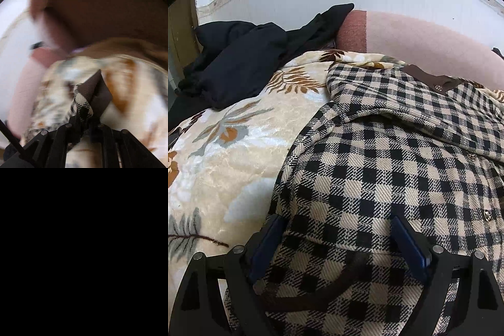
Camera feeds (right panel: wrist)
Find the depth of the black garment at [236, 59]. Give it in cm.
Around 23.5 centimetres.
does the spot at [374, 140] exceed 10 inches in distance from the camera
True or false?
False
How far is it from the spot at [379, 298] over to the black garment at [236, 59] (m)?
Just about 0.437 metres.
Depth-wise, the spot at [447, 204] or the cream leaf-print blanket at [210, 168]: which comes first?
Should be the spot at [447, 204].
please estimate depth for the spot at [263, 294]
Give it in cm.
8.0 centimetres, roughly.
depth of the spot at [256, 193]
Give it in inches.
Depth: 5.3 inches.
